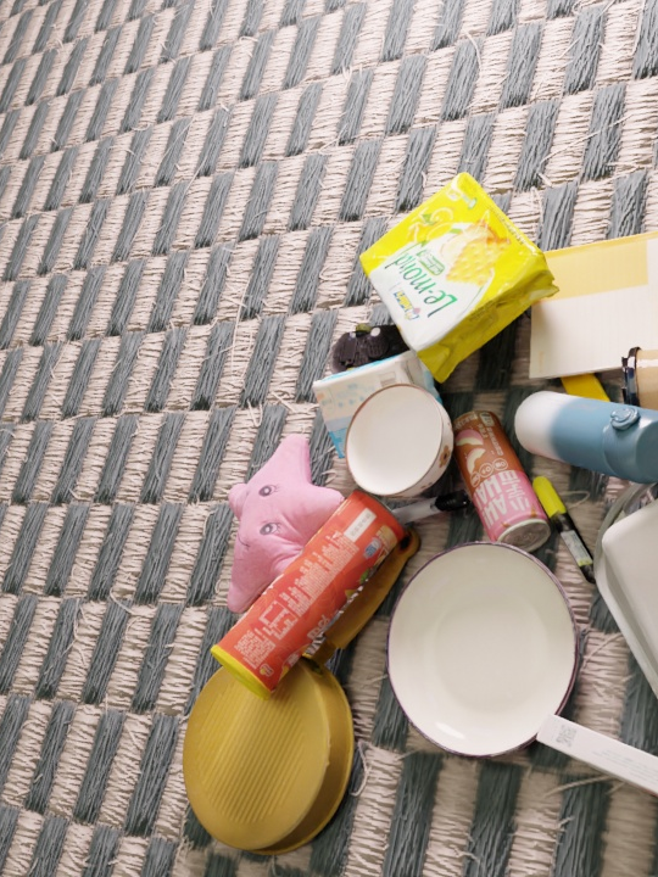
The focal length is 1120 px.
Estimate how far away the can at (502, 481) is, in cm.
108.6
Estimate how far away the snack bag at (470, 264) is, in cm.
115.6
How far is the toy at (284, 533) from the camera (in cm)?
119.9
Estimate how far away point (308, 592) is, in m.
1.05
